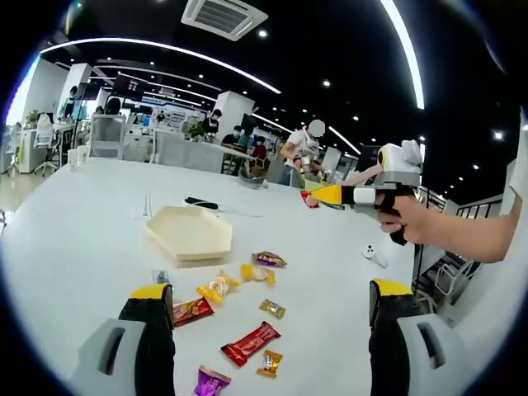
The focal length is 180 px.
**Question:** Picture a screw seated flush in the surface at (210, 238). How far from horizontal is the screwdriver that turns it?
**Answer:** 87 degrees

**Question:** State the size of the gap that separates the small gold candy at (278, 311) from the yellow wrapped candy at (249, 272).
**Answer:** 6 cm

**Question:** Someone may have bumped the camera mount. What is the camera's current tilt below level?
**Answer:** 16 degrees

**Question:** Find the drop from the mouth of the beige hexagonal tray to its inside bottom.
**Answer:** 3 cm

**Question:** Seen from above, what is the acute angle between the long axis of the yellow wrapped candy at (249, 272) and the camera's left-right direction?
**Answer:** 1 degree

